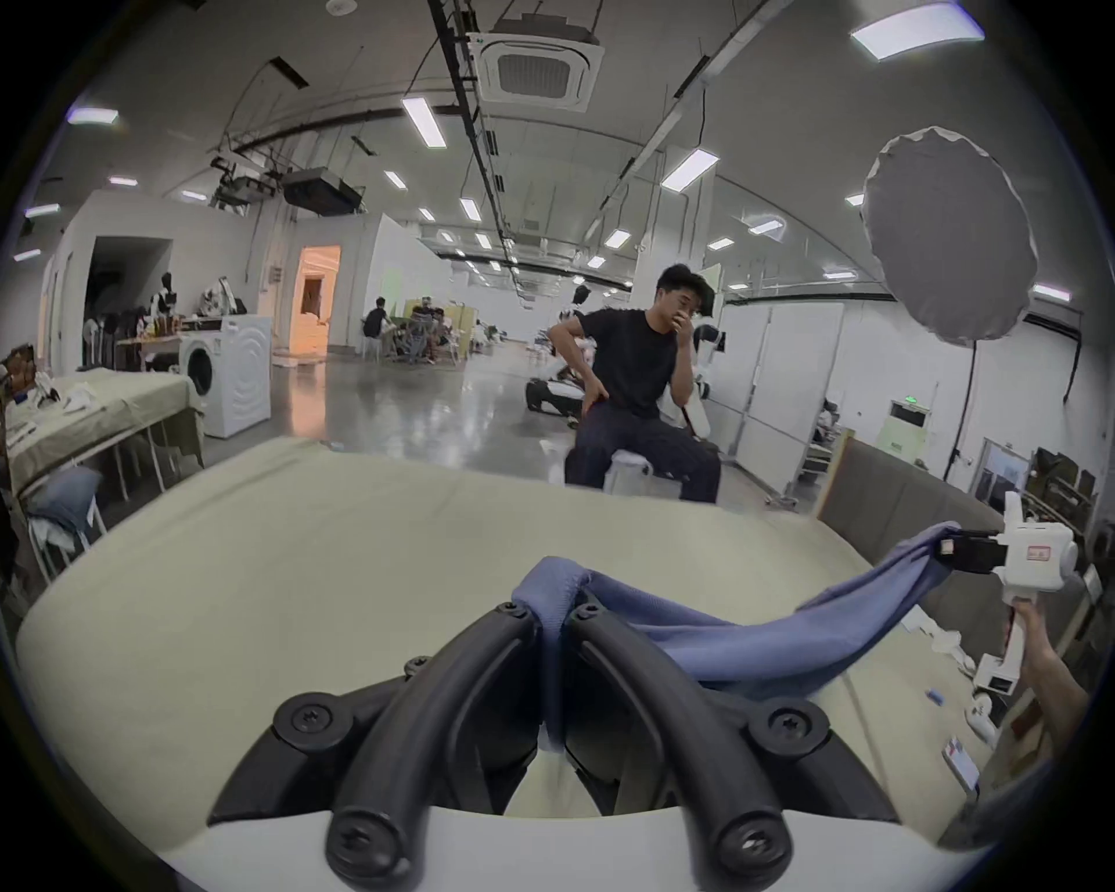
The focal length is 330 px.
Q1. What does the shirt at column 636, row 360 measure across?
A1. I'd put it at 35.5 cm.

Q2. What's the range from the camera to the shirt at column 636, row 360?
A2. It's 132.1 cm away.

